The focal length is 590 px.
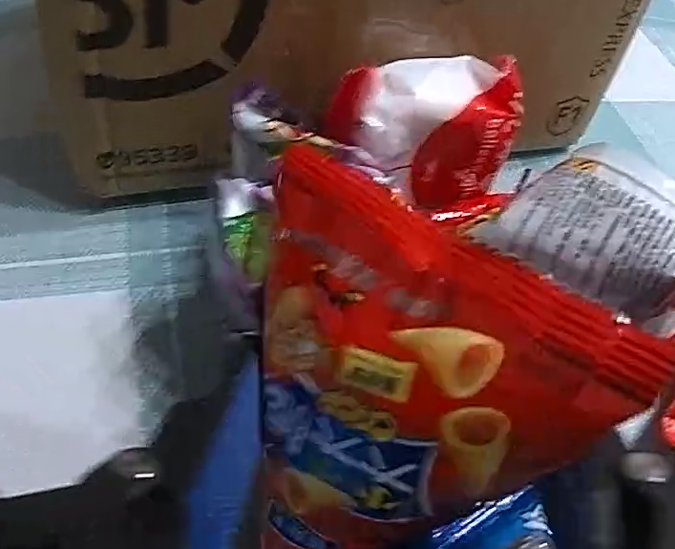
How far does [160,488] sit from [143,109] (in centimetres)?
13.3

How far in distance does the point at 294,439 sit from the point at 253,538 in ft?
0.204

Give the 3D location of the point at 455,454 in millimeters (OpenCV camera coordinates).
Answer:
(20, 31, 97)

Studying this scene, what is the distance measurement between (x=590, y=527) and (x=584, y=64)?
0.631 ft

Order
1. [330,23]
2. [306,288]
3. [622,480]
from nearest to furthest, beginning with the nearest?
1. [622,480]
2. [306,288]
3. [330,23]

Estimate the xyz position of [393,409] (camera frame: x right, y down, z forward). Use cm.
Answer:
(0.9, 2.3, 10.0)

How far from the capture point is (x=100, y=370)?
0.586 ft

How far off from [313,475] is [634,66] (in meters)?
0.357

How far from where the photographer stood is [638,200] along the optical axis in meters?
0.171

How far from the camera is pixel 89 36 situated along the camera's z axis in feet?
0.496

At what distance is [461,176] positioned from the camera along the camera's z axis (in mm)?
195

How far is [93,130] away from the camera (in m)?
0.180

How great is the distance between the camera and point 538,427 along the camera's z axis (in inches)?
3.41

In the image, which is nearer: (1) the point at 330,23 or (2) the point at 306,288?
(2) the point at 306,288

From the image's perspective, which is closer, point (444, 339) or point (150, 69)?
point (444, 339)

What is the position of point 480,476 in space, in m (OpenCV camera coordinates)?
(0.024, 0.036, 0.097)

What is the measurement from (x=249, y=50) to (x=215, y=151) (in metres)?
0.042

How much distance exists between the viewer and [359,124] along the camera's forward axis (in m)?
0.176

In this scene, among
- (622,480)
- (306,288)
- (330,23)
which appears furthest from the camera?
(330,23)

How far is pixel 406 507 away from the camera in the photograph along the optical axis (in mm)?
111

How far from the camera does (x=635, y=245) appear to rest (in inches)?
6.41

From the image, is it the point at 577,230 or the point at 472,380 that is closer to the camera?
the point at 472,380
